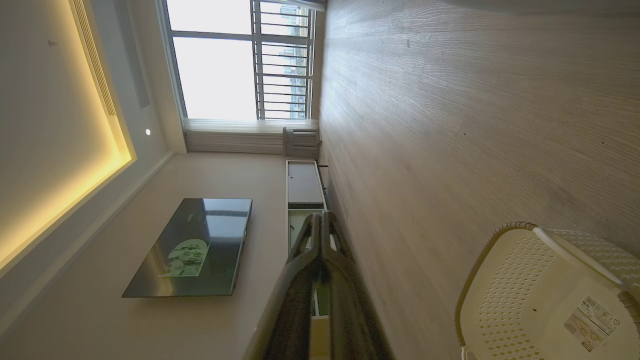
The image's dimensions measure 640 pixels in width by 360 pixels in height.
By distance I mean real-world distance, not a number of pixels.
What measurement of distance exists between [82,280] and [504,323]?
2630 mm

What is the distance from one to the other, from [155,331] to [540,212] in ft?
6.635

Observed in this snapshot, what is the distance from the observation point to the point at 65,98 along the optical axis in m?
2.377

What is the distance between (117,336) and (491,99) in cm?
224.0

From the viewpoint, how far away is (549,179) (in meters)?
0.453

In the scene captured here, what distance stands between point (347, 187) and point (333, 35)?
1.686 metres

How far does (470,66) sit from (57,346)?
2536 mm

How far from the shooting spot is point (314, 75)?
3.653 meters

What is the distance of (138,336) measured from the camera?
1496 mm

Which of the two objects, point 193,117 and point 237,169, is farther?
point 193,117

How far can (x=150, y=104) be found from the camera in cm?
345.0

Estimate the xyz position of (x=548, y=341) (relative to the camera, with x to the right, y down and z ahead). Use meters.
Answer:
(0.408, 0.289, 0.418)

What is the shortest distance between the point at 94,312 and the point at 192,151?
264.6 centimetres

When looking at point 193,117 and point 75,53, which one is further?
point 193,117

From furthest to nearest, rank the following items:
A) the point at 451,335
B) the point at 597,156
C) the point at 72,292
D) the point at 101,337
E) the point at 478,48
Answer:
the point at 72,292 → the point at 101,337 → the point at 451,335 → the point at 478,48 → the point at 597,156

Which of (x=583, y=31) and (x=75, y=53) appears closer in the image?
(x=583, y=31)

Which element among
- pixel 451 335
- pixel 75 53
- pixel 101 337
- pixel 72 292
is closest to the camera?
pixel 451 335

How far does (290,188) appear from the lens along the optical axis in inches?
91.83

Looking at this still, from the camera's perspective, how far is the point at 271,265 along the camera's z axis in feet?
6.615

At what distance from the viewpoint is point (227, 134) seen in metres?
3.702

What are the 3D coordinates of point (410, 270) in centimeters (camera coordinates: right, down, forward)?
(37.7, 37.8, 101.3)

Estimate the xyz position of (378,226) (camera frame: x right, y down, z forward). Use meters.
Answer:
(0.330, 0.267, 1.381)

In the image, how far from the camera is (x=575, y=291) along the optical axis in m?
0.384
